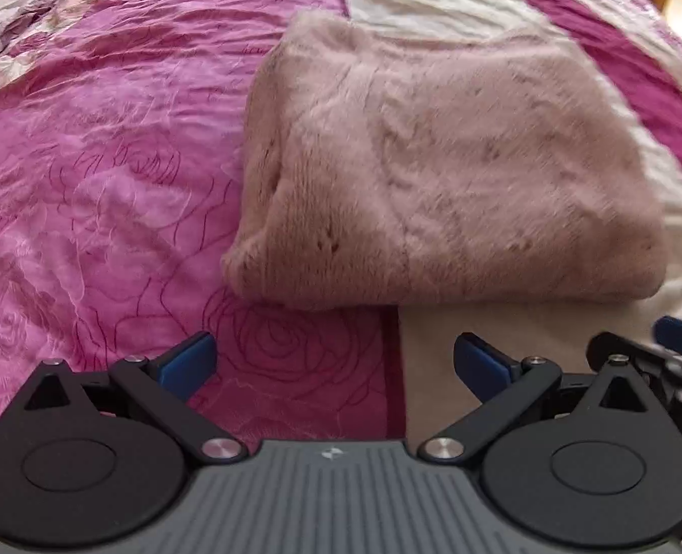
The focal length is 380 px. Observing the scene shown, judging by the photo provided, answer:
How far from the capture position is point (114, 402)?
0.08m

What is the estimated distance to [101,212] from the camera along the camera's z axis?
7.26 inches

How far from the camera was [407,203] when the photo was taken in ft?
0.47

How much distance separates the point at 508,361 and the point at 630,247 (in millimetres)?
100

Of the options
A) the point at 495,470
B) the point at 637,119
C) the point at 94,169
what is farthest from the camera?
the point at 637,119

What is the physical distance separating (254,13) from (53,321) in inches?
14.34

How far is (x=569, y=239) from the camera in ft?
0.44

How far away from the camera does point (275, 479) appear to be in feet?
0.18

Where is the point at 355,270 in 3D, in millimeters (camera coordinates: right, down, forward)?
(5, -2, 131)

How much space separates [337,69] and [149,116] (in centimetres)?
15.0

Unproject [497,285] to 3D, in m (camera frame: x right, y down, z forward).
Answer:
(0.061, 0.004, 0.139)

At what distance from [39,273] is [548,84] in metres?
0.31

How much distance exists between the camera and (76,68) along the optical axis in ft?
0.96

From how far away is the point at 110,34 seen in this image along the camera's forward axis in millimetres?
307

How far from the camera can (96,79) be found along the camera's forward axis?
0.27 m

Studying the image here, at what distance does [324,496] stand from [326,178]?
0.10m

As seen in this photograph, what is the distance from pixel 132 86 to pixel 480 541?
354mm

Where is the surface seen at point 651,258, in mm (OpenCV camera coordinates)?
(152, -5, 138)

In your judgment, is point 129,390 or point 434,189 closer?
point 129,390

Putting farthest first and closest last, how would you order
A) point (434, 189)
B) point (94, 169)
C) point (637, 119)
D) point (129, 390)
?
point (637, 119)
point (94, 169)
point (434, 189)
point (129, 390)

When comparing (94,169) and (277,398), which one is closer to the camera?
(277,398)

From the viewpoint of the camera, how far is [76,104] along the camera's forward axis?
9.78 inches

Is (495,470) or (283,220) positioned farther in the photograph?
(283,220)
